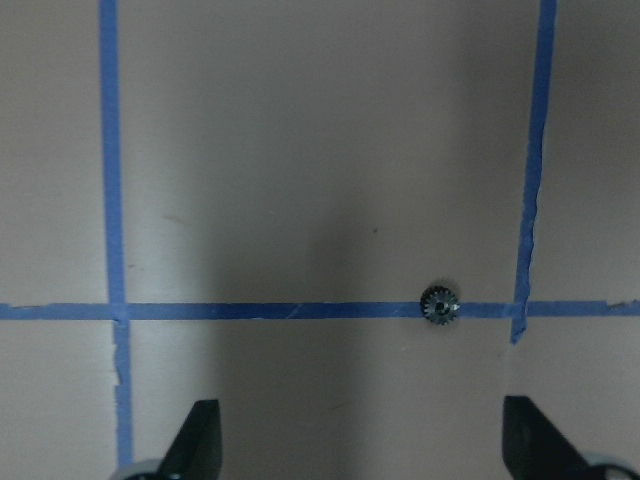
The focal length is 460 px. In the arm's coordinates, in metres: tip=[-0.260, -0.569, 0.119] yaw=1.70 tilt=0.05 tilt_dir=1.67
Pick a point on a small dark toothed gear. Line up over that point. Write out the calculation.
Small dark toothed gear: at (438, 302)
Where the gripper would land: (333, 312)
Error right in the image ~ 0.064 m
Error up in the image ~ 0.005 m
Image right, in the arm's axes = (cos(yaw), sin(yaw)) = (cos(1.70), sin(1.70)) = (-0.129, 0.992)
Image up, in the arm's axes = (-sin(yaw), cos(yaw)) = (-0.992, -0.129)
Move = error right * image right + error up * image up = 0.064 * (-0.129, 0.992) + 0.005 * (-0.992, -0.129) = (-0.013, 0.063) m
New position = tip + move = (-0.260, -0.569) + (-0.013, 0.063) = (-0.273, -0.506) m
Distance to move = sqrt((-0.013)**2 + 0.063**2) = 0.064 m
Lined up before the move (within 0.02 m)? 0.064 >= 0.02, so no
